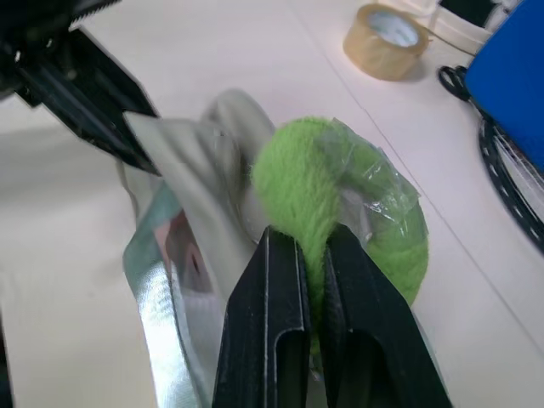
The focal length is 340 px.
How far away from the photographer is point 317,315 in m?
0.07

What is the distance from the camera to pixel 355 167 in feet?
0.33

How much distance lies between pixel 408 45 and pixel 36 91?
437 mm

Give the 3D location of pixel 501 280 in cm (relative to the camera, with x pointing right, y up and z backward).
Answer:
(22.1, -7.3, -31.4)

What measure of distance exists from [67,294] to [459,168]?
40.0cm

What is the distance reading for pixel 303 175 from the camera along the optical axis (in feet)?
0.26

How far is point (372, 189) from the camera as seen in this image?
0.11m

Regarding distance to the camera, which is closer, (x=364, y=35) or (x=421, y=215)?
(x=421, y=215)

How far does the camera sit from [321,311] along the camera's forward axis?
0.07 meters

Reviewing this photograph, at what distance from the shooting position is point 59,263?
9.39 inches

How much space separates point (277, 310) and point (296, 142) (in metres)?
0.04

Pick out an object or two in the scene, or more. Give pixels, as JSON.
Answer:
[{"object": "green plush keychain", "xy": [341, 195]}]

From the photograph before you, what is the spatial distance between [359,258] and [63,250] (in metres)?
0.24

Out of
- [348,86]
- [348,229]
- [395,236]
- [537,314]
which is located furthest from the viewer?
[348,86]

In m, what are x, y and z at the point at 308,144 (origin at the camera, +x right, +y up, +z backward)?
(0.010, 0.014, -0.080)

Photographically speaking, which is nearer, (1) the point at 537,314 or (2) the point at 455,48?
(1) the point at 537,314

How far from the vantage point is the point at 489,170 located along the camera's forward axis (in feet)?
1.22

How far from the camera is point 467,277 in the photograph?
0.31 m
